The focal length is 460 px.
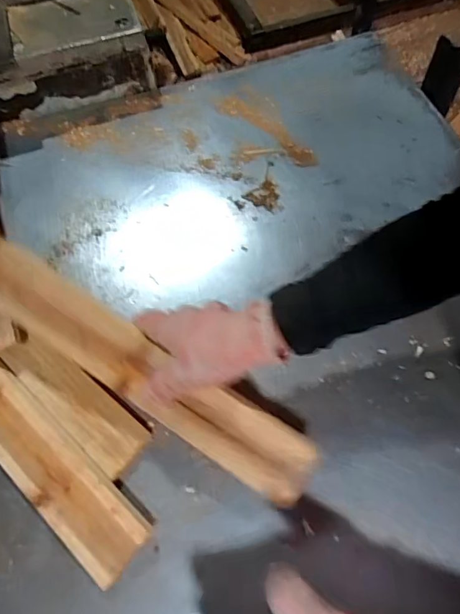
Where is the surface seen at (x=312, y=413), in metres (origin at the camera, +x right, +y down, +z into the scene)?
(0.087, 0.106, 0.493)

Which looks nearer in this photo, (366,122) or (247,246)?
(247,246)

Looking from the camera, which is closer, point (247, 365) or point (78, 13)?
point (247, 365)

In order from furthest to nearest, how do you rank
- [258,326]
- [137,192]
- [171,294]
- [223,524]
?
[137,192] > [171,294] > [223,524] > [258,326]

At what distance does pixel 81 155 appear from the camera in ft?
2.13

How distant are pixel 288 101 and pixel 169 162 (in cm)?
21.1

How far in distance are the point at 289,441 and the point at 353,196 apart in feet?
1.12

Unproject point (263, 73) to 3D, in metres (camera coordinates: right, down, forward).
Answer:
(0.057, -0.383, 0.697)

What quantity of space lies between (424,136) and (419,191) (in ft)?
0.35

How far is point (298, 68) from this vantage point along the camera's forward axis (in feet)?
2.27

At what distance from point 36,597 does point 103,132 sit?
0.56 metres

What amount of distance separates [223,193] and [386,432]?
0.35 m

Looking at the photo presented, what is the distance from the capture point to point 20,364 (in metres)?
0.51

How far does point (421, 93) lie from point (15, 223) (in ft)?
2.02

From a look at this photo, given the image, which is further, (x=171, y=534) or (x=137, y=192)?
(x=137, y=192)

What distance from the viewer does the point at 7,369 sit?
0.50 m

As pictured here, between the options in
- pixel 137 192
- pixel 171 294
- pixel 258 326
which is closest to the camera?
pixel 258 326

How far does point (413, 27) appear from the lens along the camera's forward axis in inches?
67.95

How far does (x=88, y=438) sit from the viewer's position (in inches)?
18.96

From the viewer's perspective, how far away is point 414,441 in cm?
48.0

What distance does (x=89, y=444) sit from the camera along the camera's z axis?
479 millimetres

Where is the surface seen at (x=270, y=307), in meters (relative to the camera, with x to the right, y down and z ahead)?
(0.036, -0.003, 0.398)

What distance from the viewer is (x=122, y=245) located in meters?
0.59
